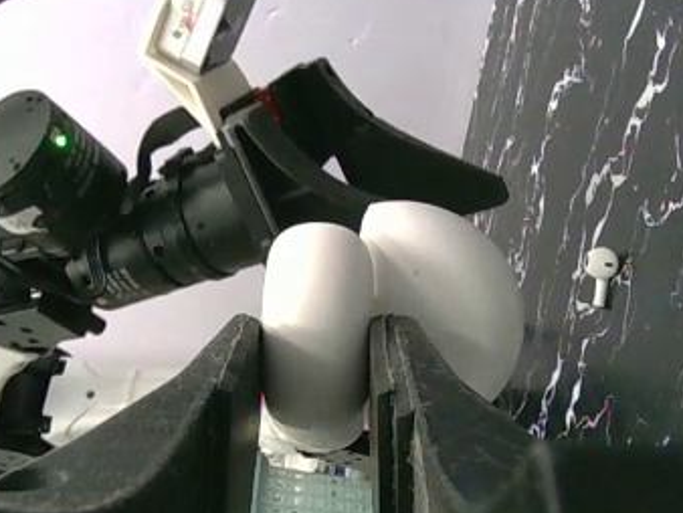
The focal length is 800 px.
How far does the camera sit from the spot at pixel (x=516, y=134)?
Depth: 60.5 cm.
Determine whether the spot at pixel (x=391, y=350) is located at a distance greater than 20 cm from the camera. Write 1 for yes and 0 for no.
0
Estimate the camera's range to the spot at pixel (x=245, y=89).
37.5 cm from the camera.
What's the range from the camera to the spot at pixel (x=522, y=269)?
Looks like 55.4 cm.
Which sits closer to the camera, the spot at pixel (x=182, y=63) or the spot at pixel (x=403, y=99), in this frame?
The spot at pixel (x=182, y=63) sits closer.
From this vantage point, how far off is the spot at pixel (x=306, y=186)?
Around 31.2 cm.
